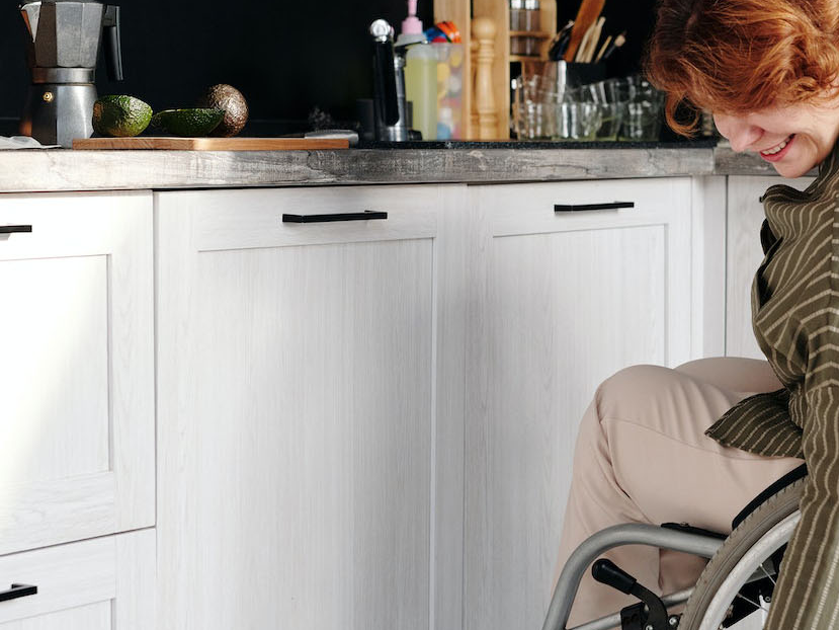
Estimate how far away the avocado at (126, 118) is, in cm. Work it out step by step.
Opposite edges: (92, 116), (152, 116)
Real size ≈ 7.8 cm
Size in the image = 152 - 92 = 60 px
Focal length ≈ 1880 px
Distance from the camera = focal length * real size / size in the image = 1880 * 7.8 / 60 = 244.4 cm
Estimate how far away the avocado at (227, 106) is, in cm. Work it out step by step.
Opposite edges: (226, 84), (226, 136)
Real size ≈ 7.3 cm
Size in the image = 136 - 84 = 52 px
Distance from the camera = focal length * real size / size in the image = 1880 * 7.3 / 52 = 263.9 cm
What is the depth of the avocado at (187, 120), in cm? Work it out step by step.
Opposite edges: (150, 122), (222, 122)
Real size ≈ 9.4 cm
Size in the image = 222 - 150 = 72 px
Distance from the camera = focal length * real size / size in the image = 1880 * 9.4 / 72 = 245.4 cm
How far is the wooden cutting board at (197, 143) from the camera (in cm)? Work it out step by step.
Opposite edges: (71, 145), (351, 142)
Real size ≈ 32.2 cm
Size in the image = sqrt((351 - 71)^2 + (145 - 142)^2) = 280 px
Distance from the camera = focal length * real size / size in the image = 1880 * 32.2 / 280 = 216.2 cm
